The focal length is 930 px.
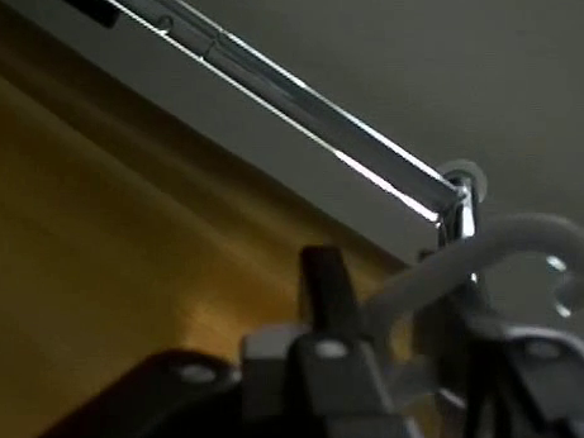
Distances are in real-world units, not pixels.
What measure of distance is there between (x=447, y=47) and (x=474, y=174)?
1.858 meters

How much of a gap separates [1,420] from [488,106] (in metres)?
1.646

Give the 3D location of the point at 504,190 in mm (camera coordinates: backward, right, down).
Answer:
(-2590, 573, -78)

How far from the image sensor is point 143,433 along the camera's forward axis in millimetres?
106

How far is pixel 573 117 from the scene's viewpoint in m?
2.443

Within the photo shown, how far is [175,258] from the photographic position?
1.582 meters

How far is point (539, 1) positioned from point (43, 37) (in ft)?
3.986

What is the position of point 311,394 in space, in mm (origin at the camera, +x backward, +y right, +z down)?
(-117, 2, 22)

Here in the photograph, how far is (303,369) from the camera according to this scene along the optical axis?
0.124 meters

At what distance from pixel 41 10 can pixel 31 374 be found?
2.885 ft

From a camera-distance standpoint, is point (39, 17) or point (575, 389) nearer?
point (575, 389)

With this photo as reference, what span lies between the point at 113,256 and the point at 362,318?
1.424 m

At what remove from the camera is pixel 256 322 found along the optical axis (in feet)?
5.243

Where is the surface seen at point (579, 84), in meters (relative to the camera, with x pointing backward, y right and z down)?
(-2.394, 0.713, -0.338)

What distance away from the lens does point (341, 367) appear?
0.124 metres

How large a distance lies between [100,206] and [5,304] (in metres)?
0.300

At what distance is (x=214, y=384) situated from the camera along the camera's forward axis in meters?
0.117

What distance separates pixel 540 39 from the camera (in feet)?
7.739

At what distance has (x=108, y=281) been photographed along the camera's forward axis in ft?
4.911
